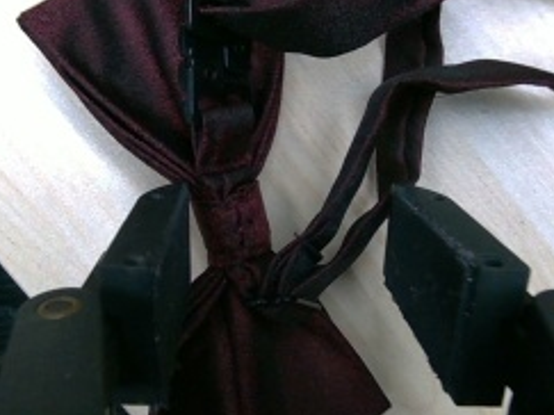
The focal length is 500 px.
is the spot at pixel (128,35) nearer to camera compared to the spot at pixel (26,85)
Yes or no?

Yes.

What's the distance to the spot at pixel (331,35) from the camera position? In centimeters, please.

About 8.0 centimeters.

Depth estimate for the spot at pixel (304,126), please. In centimeters, please.

About 12.0 centimeters.

